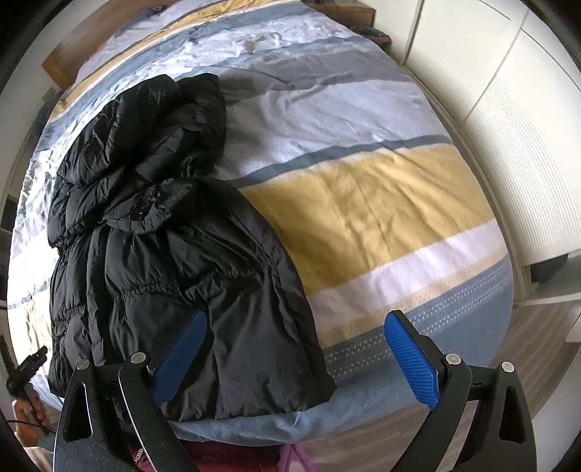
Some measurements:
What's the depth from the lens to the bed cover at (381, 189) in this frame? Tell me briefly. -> Depth: 31.3 centimeters.
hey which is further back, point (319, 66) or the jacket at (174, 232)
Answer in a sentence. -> I think point (319, 66).
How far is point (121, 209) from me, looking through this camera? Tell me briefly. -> About 25.8 centimeters.
